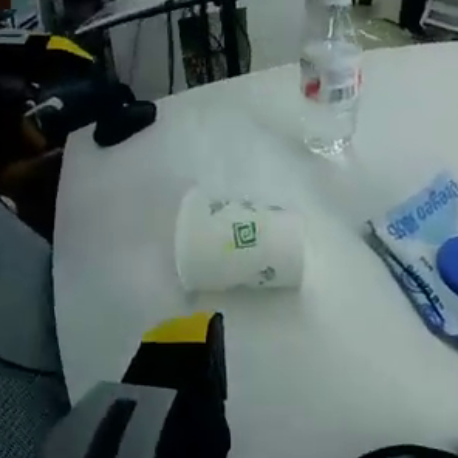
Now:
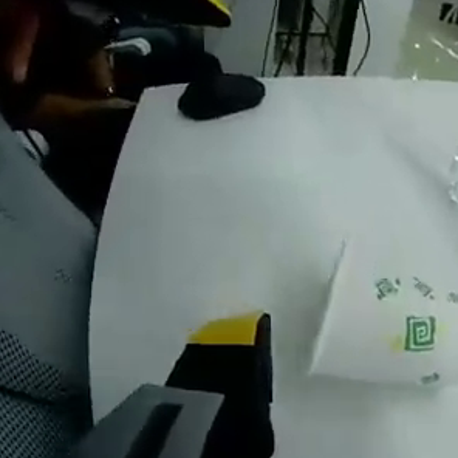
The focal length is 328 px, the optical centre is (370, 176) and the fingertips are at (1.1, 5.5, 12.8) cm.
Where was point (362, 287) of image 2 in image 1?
[200, 212]
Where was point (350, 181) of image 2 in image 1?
[223, 159]
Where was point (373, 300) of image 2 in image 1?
[207, 218]
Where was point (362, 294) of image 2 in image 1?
[200, 216]
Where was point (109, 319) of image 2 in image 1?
[71, 305]
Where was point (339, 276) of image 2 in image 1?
[184, 208]
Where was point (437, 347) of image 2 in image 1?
[261, 244]
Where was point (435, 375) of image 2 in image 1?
[270, 269]
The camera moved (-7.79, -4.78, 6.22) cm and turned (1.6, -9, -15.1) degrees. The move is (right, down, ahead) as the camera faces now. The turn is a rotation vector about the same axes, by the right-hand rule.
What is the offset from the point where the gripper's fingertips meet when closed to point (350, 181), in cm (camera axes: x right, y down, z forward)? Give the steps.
Same point in image 1: (223, 159)
Lens distortion: too large to triangulate
Estimated depth ≈ 29.2 cm
Right of the camera = (x - centre x) × depth / focal length = (350 - 370) × 29.2 / 328 = -1.8 cm
Down from the camera = (y - centre y) × depth / focal length = (181 - 176) × 29.2 / 328 = 0.4 cm
Offset = (right, down, depth) - fingertips = (-1.8, 0.4, 29.2) - (1.1, 5.5, 12.8) = (-2.9, -5.1, 16.4) cm
If I closed now, would that point be between the fingertips? no
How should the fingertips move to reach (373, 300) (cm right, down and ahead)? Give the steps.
Same point in image 1: (207, 218)
Lens distortion: too large to triangulate
Estimated depth ≈ 13.9 cm
Right of the camera ≈ 0.2 cm
Down from the camera ≈ 5.6 cm
Offset = (right, down, depth) - fingertips = (0.2, 5.6, 13.9) - (1.1, 5.5, 12.8) = (-0.9, 0.1, 1.1) cm
If I closed now, would that point be between the fingertips? maybe
